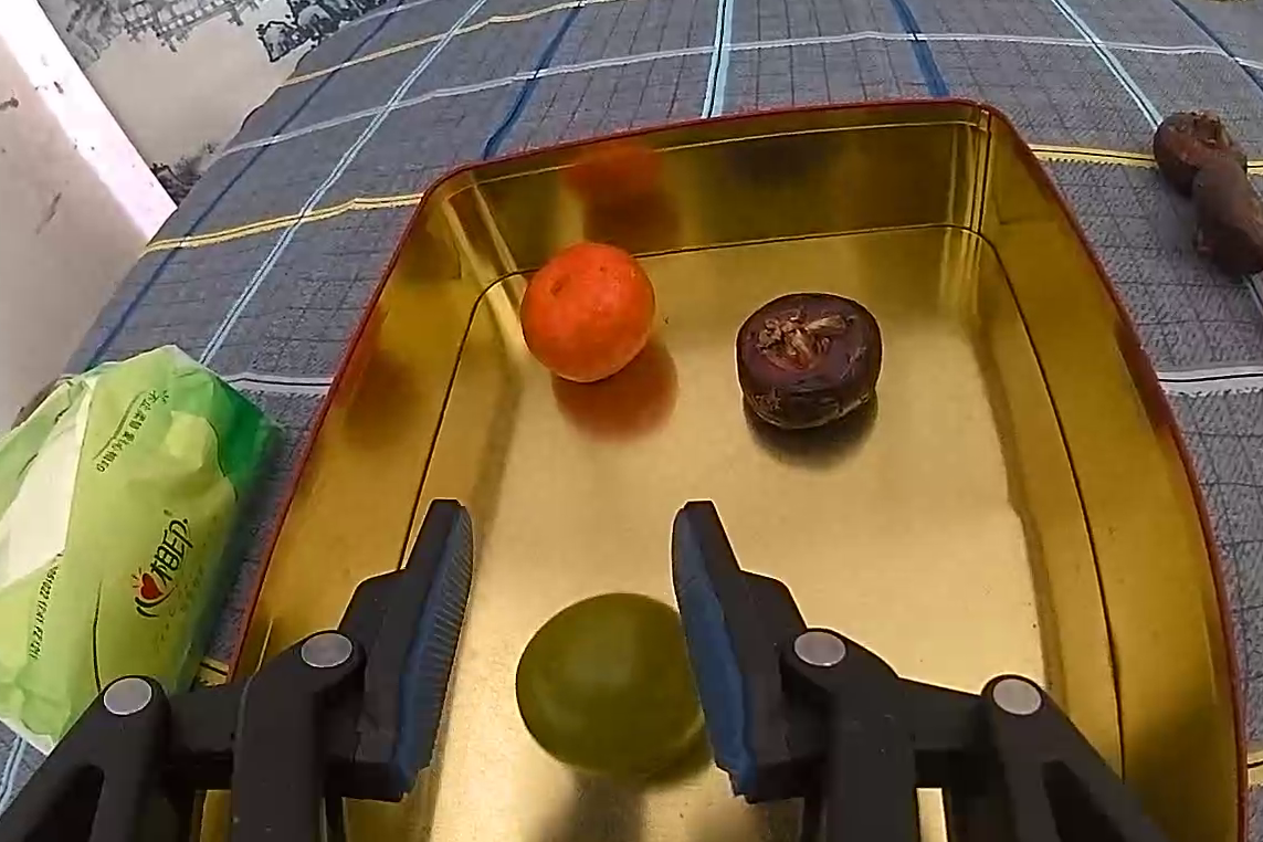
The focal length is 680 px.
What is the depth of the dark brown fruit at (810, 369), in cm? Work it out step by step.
Real span ≈ 3.4 cm
Opposite edges: (805, 292), (814, 427)
Apparent span = √((814 − 805)² + (427 − 292)²) = 135 px
Depth = focal length × real span / apparent span = 680 × 3.4 / 135 = 17.1 cm
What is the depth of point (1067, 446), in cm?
13.2
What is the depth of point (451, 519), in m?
0.108
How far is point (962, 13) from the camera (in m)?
0.294
